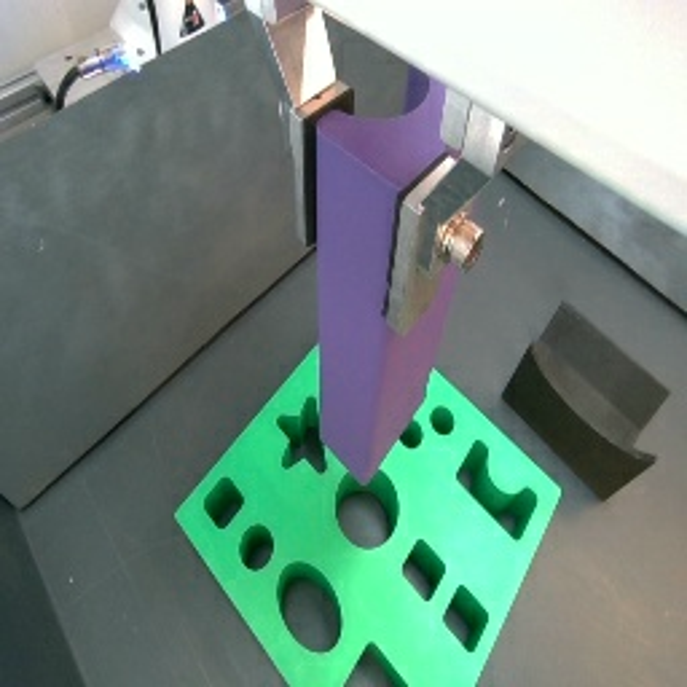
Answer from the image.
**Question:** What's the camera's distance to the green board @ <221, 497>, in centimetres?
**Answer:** Close to 36.4 centimetres.

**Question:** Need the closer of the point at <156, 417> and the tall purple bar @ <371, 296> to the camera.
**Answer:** The tall purple bar @ <371, 296> sits closer.

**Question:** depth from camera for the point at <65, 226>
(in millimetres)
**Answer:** Looks like 335 millimetres.

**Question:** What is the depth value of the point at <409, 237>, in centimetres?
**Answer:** Somewhere near 11.5 centimetres.

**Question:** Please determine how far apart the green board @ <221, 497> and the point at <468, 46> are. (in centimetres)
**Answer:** My estimate is 34.4 centimetres.

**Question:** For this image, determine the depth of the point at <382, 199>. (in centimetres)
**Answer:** Roughly 12.1 centimetres from the viewpoint.

